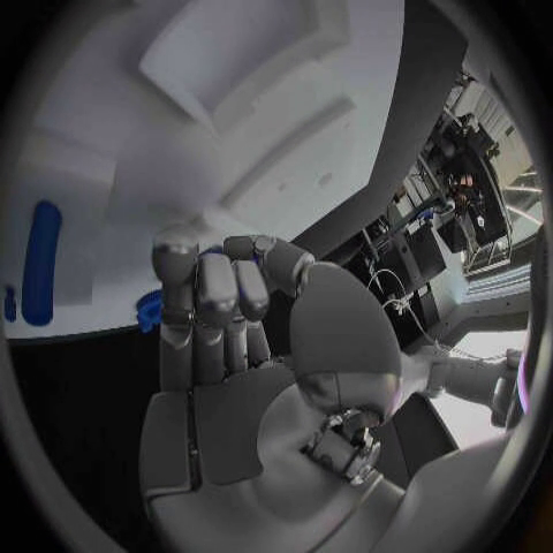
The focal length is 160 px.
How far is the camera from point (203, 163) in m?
0.07

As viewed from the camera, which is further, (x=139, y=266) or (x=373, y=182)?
(x=373, y=182)

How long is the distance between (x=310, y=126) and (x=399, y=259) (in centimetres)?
112.7

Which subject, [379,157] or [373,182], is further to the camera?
[373,182]

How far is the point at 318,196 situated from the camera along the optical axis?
0.16 meters

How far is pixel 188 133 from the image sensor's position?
0.06 m

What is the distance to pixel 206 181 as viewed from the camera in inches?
3.38

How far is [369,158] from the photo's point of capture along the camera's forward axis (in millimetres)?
136

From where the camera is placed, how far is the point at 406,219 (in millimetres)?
719

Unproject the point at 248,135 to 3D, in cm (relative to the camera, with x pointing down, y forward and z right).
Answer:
(-6.5, 7.4, -1.3)

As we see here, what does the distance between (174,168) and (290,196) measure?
9.6 cm

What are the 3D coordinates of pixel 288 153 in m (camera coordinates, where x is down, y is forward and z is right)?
(-0.065, 0.090, 0.011)

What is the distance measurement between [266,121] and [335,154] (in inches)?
2.75

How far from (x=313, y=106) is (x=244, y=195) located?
0.07 metres

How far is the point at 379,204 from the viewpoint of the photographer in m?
0.35

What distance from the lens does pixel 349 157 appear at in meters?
0.12

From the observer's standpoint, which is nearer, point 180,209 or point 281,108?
point 281,108
